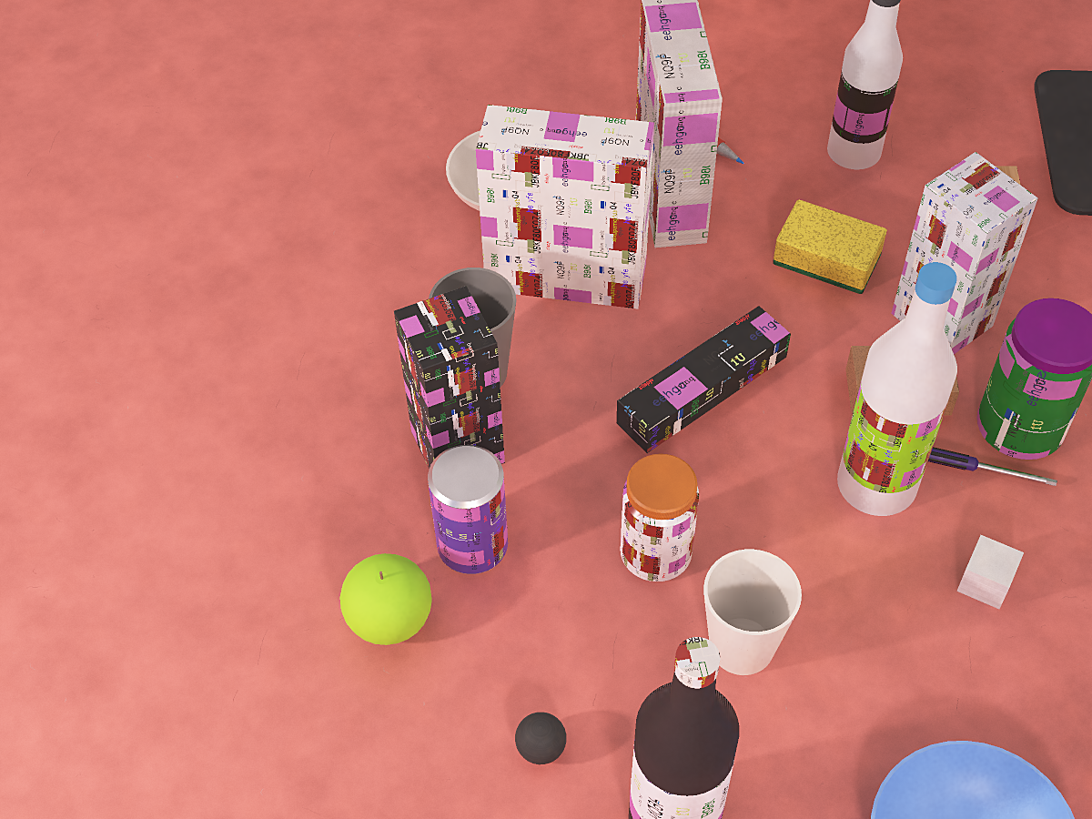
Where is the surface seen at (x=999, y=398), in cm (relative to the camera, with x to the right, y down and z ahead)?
(42.2, -1.1, 145.4)

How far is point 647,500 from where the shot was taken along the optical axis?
4.382 feet

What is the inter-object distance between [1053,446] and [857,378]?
0.194 m

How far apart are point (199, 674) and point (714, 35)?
0.969 meters

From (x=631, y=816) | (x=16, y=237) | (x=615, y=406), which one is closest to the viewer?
(x=631, y=816)

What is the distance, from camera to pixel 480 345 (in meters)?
1.350

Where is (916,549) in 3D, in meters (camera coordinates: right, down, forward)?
(0.343, 0.129, 1.444)

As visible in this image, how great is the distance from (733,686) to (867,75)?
0.659 meters

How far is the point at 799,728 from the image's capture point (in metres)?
1.343

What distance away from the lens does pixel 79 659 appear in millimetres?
1390

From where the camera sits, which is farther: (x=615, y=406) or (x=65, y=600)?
(x=615, y=406)

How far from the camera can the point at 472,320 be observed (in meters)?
1.366

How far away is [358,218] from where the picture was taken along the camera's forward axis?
1.692 m

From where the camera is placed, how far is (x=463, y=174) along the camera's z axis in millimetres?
1708

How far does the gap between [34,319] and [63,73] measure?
0.372 meters

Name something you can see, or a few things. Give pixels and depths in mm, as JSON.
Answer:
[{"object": "screwdriver", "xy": [975, 464], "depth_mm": 1483}, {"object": "cup", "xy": [750, 606], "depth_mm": 1386}]

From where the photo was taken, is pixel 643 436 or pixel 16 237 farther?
pixel 16 237

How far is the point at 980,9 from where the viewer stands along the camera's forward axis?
1.875 metres
